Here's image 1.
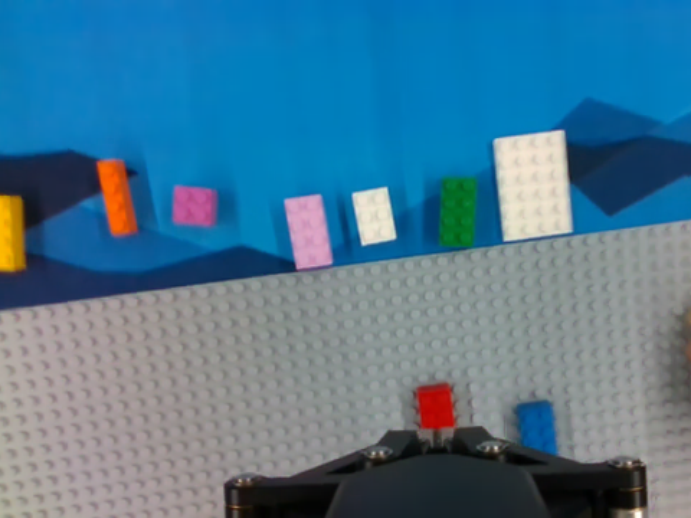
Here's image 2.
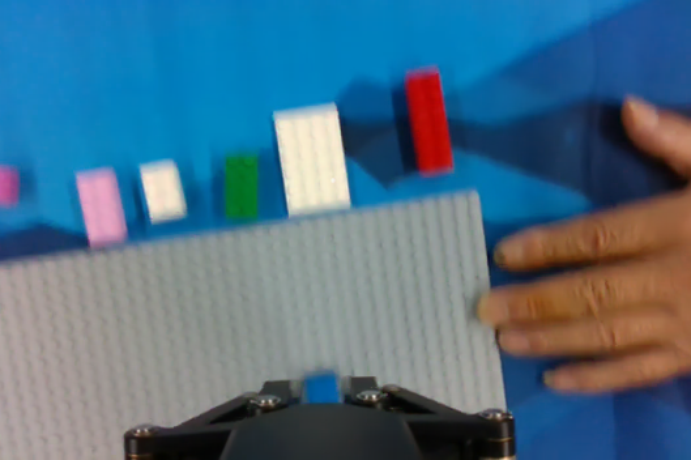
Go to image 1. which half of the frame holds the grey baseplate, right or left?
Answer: left
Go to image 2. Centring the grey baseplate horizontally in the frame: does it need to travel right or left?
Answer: right
